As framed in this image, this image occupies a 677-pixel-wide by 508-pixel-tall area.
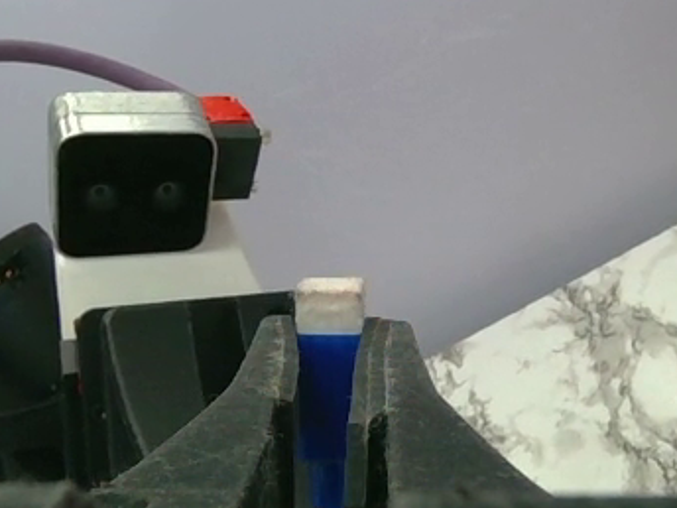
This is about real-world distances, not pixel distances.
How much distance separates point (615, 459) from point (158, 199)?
0.42 meters

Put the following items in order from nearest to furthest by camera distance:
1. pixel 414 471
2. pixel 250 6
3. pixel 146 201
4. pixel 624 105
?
pixel 414 471
pixel 146 201
pixel 250 6
pixel 624 105

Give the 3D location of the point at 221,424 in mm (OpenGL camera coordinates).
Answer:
(-13, -19, -96)

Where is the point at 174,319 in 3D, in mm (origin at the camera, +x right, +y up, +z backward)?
(-41, -16, -216)

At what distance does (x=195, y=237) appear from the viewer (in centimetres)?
24.3

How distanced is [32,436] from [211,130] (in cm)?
12.6

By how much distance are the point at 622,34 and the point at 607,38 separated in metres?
0.01

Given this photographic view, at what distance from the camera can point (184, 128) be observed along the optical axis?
0.23 metres

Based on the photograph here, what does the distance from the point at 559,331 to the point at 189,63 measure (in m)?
0.38

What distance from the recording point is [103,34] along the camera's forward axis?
702 millimetres

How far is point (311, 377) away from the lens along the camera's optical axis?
13.4 cm

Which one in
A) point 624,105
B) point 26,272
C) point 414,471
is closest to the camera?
point 414,471

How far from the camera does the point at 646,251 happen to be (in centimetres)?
74.8

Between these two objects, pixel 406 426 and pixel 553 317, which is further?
pixel 553 317

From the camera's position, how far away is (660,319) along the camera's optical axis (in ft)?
2.14

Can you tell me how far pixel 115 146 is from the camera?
22.0 centimetres

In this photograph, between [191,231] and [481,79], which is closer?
[191,231]

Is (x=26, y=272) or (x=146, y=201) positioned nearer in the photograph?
(x=146, y=201)

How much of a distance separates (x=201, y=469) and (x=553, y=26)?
0.72 m

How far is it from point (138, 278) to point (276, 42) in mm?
518

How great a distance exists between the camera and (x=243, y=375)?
114 mm

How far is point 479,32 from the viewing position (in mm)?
731

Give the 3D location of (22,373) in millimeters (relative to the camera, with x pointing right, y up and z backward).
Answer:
(-102, -38, -283)
